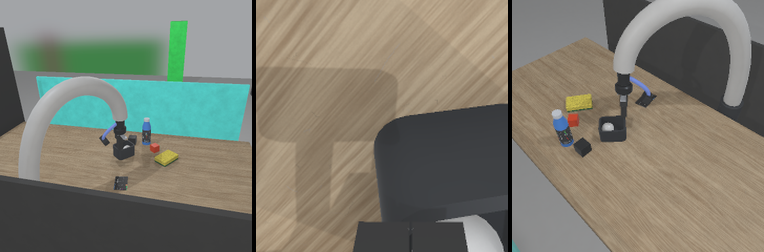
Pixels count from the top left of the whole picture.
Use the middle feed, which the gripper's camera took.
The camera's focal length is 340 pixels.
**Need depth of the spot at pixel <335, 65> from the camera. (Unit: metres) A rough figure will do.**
0.13

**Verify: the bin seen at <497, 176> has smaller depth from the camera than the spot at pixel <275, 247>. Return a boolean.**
True

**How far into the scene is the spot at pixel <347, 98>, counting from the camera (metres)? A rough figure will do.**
0.14

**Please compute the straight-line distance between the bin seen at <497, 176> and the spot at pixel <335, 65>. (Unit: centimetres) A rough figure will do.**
7

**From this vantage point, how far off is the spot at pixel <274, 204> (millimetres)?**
158

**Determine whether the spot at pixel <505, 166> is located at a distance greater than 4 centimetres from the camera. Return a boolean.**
True

